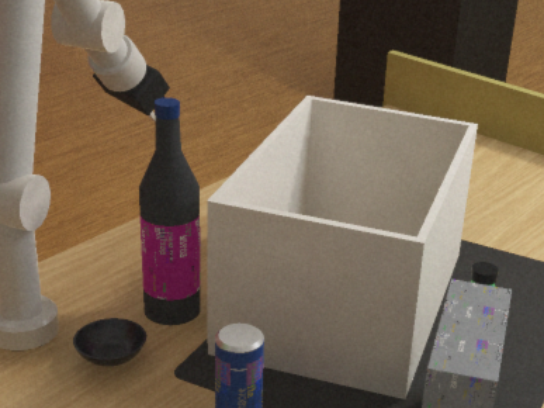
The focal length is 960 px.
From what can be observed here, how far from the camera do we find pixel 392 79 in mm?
2013

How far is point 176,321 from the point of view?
1285 millimetres

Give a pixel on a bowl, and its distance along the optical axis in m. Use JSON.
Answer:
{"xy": [110, 341], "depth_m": 1.243}

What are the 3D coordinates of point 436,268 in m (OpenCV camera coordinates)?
(0.211, 0.082, 1.213)

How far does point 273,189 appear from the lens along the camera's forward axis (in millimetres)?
1334

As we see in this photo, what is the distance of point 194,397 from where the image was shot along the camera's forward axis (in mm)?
1153

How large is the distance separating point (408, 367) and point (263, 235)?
0.772ft

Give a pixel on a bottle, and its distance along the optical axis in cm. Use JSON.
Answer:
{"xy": [170, 225], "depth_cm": 121.8}

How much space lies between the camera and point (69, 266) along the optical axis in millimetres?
1415

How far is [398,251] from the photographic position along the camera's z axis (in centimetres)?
107.0

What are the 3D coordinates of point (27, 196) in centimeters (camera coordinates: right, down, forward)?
(-28.3, -0.8, 114.6)

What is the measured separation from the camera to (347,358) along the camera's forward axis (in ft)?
3.796

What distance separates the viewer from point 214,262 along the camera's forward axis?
1163 millimetres
